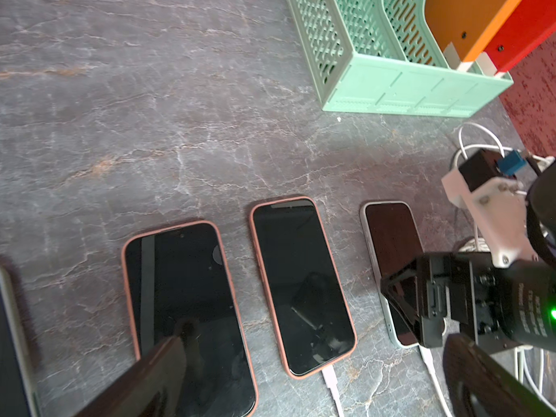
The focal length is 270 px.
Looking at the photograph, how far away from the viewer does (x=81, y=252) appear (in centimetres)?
23.5

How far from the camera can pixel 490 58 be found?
0.370 metres

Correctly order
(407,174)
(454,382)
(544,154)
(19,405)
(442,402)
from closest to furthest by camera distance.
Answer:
(454,382) → (19,405) → (442,402) → (407,174) → (544,154)

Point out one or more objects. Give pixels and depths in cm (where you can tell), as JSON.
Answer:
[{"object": "white charging cable", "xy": [432, 373]}, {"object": "pink-cased phone", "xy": [300, 285], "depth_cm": 26.6}]

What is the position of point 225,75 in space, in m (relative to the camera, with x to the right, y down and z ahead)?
(-0.062, -0.152, 0.337)

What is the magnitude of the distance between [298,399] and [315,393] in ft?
0.052

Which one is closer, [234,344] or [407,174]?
[234,344]

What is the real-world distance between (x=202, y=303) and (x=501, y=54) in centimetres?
50.6

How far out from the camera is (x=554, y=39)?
483mm

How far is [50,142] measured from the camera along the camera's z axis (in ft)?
0.843

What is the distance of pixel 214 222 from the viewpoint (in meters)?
0.270

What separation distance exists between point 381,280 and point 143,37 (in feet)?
1.194

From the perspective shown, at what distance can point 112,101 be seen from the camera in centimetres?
28.5

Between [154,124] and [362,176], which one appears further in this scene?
[362,176]

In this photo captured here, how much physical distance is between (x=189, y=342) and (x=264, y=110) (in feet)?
0.795

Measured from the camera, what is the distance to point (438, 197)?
1.224 ft

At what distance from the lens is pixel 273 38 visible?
386mm

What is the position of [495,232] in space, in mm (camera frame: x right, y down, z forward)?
(172, 18, 195)
